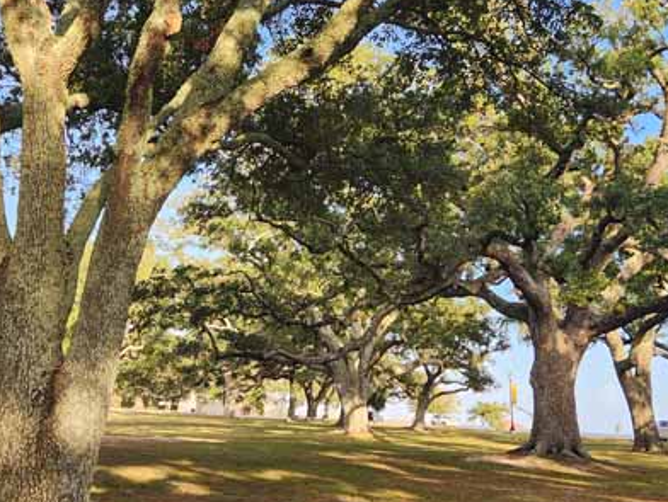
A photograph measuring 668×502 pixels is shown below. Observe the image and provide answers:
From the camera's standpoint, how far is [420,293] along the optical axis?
2065cm

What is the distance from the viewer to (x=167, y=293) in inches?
837

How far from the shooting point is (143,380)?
55.5 meters

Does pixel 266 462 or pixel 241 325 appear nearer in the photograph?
pixel 266 462

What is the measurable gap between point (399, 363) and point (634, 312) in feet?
90.2

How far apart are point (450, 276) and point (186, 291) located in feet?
25.4

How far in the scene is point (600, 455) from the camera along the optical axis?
27.0 meters

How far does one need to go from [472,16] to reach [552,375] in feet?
44.1

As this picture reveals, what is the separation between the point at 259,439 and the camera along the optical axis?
29.5 m

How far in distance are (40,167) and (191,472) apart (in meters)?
10.5

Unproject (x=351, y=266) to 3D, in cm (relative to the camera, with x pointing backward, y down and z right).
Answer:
(-2167, 39, 46)

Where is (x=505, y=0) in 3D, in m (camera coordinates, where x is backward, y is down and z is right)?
(-10.73, -3.61, 2.45)

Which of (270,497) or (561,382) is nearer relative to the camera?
(270,497)

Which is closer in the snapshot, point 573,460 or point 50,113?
point 50,113

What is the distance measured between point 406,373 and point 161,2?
42.5m

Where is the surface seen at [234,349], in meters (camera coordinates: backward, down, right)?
(-27.01, 3.47, -3.61)

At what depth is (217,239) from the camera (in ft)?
116

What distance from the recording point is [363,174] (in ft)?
39.5

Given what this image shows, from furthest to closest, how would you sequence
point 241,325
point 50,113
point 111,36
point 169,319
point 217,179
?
point 241,325 → point 169,319 → point 217,179 → point 111,36 → point 50,113

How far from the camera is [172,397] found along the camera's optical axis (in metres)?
61.5

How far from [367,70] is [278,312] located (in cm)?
970

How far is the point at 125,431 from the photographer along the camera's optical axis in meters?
31.1

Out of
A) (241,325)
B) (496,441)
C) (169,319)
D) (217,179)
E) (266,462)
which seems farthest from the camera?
(496,441)
